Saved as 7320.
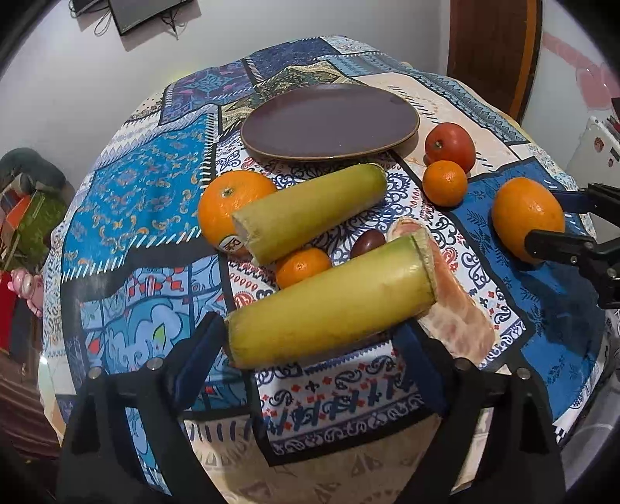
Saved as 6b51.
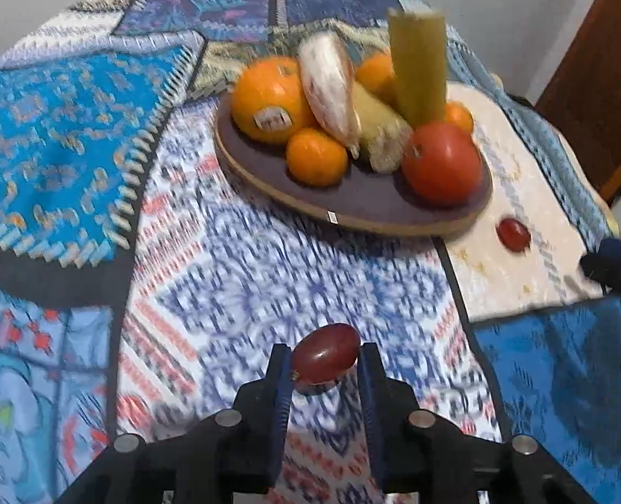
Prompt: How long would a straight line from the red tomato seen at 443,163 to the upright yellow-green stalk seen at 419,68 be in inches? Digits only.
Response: 2.3

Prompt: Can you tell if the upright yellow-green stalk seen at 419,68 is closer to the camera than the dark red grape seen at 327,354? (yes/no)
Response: No.

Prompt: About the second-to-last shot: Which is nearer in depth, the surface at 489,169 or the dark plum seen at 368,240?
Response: dark plum seen at 368,240

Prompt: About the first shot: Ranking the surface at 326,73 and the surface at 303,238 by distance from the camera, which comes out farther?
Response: surface at 326,73

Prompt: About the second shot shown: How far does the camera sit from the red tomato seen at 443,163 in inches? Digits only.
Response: 6.8

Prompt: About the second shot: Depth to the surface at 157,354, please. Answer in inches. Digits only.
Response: 5.2

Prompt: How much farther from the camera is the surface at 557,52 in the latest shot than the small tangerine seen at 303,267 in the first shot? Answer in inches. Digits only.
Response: 50.2

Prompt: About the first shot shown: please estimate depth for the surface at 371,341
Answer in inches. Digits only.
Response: 4.7

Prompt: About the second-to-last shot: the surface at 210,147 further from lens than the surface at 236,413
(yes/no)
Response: Yes.

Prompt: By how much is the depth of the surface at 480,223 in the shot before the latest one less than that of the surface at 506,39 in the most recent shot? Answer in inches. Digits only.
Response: 47.6

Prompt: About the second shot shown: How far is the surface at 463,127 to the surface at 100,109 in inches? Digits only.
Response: 11.0

